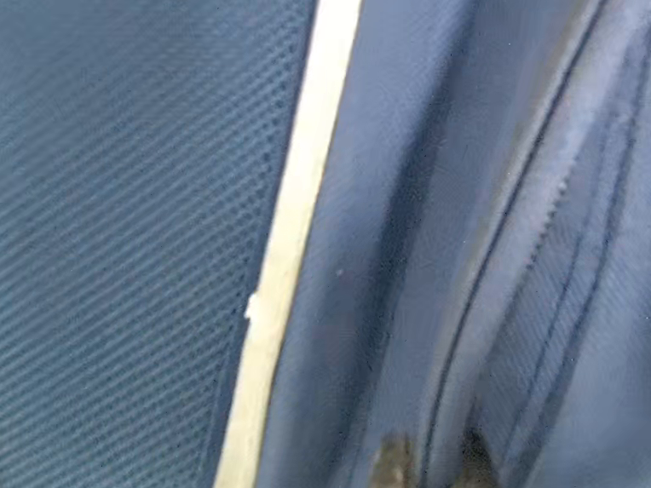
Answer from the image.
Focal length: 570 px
By my estimate, pixel (100, 28) is 4.2 in from the camera.
The estimated distance from pixel (532, 175) to pixel (100, 28) is 3.2 in.
From the camera's viewpoint, the farther of pixel (301, 223) and pixel (296, 480) is pixel (296, 480).
